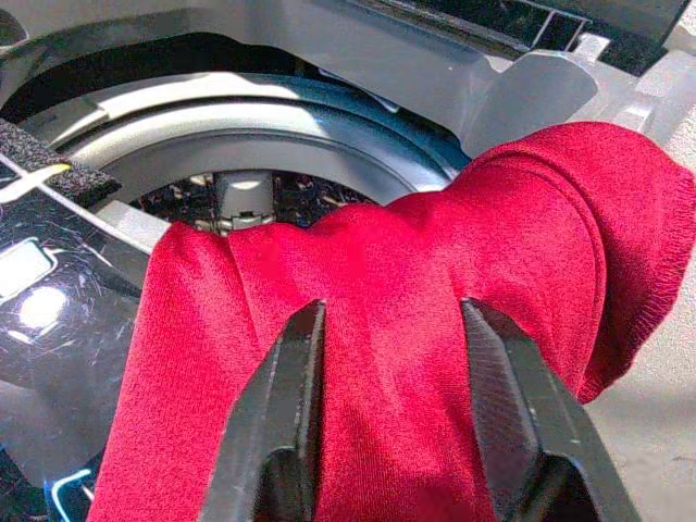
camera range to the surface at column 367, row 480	97 mm
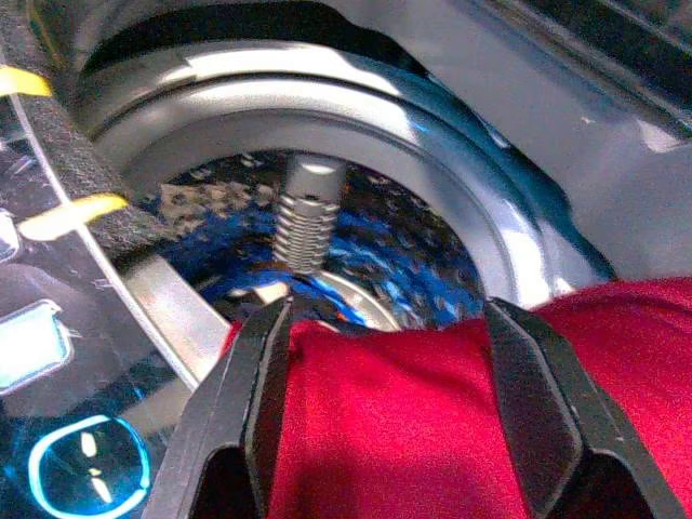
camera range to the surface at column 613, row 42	251 mm
